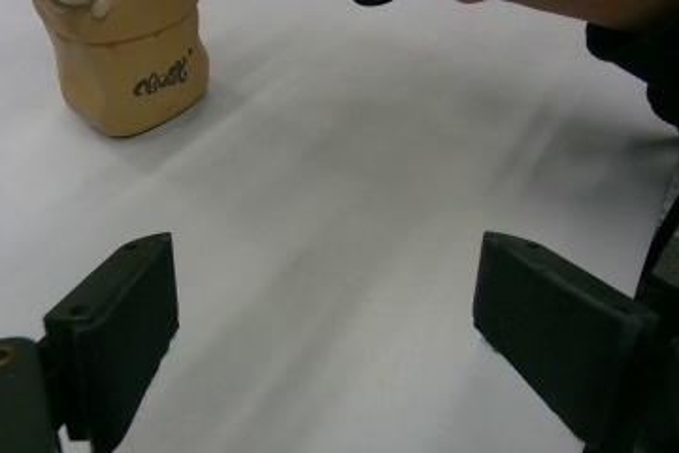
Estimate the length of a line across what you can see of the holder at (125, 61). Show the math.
True size ≈ 7.9 cm
Edge pixels: (57, 68), (208, 68)
Apparent size = 208 - 57 = 151 px
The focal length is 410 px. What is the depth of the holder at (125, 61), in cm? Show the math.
Distance = focal length * true size / apparent size = 410 * 7.9 / 151 = 21.5 cm
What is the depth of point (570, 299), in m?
0.072
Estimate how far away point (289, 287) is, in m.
0.196
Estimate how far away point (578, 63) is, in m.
0.309
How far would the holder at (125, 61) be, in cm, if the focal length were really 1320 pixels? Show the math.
Distance = focal length * true size / apparent size = 1320 * 7.9 / 151 = 69.1 cm
